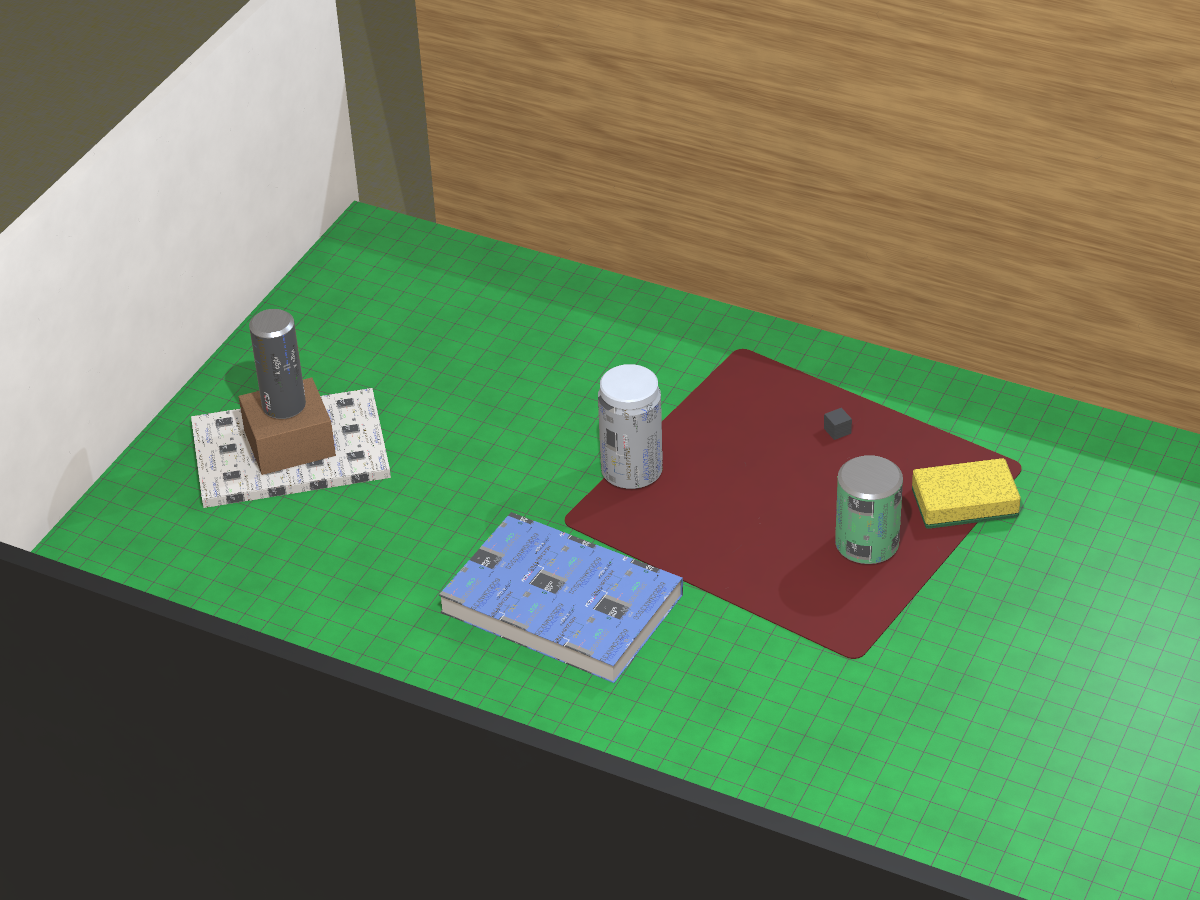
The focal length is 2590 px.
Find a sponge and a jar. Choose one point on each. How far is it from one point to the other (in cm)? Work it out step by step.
Sponge: pixel (965, 493), depth ≈ 303.8 cm
Jar: pixel (630, 426), depth ≈ 303.5 cm
Gap in the image plane ≈ 40.1 cm
Depth gap = 303.8 - 303.5 = 0.3 cm
Total distance = √(gap in the image plane² + depth gap²) = √(40.1² + 0.3²) = 40.1 cm
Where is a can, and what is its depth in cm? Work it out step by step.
Location: (868, 509)
Edge pixels: (866, 563), (871, 455)
Span in pixels = √((871 - 866)² + (563 - 455)²) = 108 px
True span ≈ 12.6 cm
Depth = focal length × true span / span in pixels = 2590 × 12.6 / 108 = 302.2 cm
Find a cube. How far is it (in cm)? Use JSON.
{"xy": [837, 423], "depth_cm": 314.9}
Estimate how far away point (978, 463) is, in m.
3.076
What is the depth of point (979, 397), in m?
3.216
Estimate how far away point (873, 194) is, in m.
3.459
